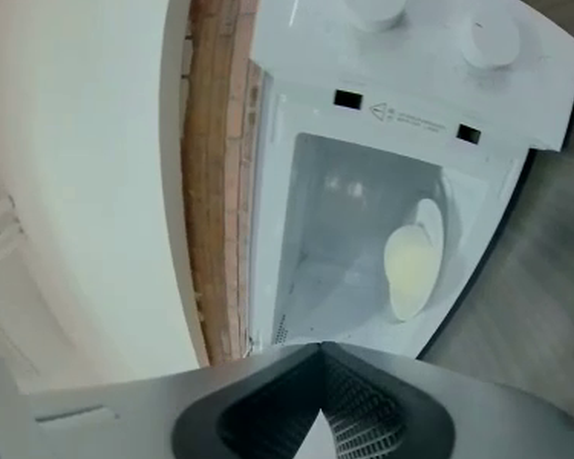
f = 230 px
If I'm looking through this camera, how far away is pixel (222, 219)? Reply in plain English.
The depth of pixel (222, 219) is 83.6 cm.
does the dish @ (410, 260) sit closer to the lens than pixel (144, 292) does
Yes
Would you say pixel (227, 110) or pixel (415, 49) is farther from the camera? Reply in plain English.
Given pixel (227, 110) and pixel (415, 49), the farther one from the lens is pixel (227, 110).
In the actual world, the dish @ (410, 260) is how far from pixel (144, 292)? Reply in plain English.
The distance of the dish @ (410, 260) from pixel (144, 292) is about 107.7 cm.
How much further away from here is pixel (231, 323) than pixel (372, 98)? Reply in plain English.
How much farther pixel (231, 323) is than pixel (372, 98) from the camera: 96.7 cm.
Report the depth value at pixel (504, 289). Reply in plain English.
The z-distance from the camera to pixel (504, 289) is 16.0 cm.
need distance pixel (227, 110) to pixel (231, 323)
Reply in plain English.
Straight-line distance, pixel (227, 110) to pixel (231, 323): 95.1 cm.
